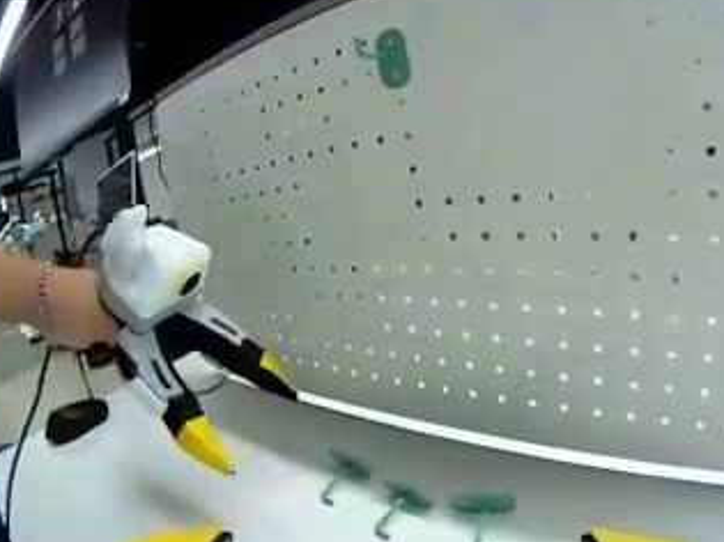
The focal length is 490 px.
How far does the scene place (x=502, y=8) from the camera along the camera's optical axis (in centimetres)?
27.1

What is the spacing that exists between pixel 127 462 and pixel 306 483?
22.0 centimetres

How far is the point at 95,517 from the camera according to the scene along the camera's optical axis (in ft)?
1.170

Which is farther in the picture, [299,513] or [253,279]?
[253,279]

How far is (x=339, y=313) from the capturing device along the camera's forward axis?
44.8 centimetres

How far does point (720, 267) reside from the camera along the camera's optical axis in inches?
9.06

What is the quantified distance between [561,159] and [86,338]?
0.377 meters

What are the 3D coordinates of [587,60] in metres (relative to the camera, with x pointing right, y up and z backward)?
(0.131, 0.129, -0.249)

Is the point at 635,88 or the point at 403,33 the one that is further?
the point at 403,33

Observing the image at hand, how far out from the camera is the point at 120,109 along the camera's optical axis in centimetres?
68.4

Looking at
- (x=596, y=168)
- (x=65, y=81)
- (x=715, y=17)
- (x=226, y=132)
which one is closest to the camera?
(x=715, y=17)

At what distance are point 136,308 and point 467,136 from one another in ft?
0.865

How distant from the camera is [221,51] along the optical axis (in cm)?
432.3

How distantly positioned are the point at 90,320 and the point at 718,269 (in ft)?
1.451

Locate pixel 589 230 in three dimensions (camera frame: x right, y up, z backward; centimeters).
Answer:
(14.2, 2.7, -28.1)

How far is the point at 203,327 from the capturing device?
0.396 m

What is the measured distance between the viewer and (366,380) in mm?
453
